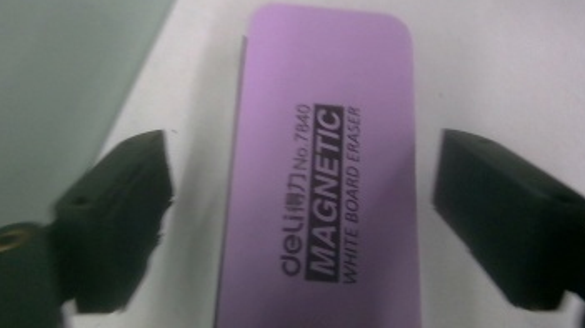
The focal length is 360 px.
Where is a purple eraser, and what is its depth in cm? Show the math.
Location: (319, 272)
Opposite edges: (234, 166), (414, 166)
Size in pixels = 414 - 234 = 180 px
True size: about 5.0 cm
Distance from the camera = focal length * true size / size in pixels = 360 * 5.0 / 180 = 10.0 cm
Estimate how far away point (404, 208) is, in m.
0.097
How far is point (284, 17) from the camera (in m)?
0.110
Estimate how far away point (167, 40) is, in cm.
13.5
